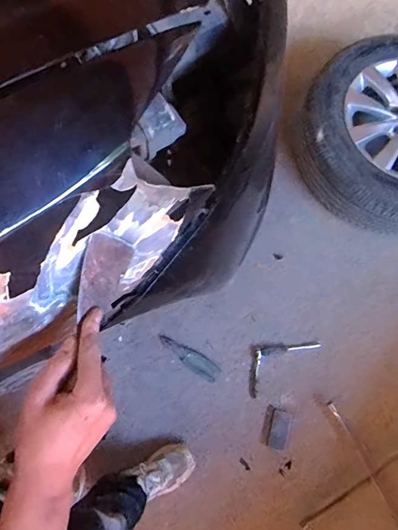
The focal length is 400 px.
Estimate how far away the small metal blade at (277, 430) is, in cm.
118.9
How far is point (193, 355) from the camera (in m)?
1.23
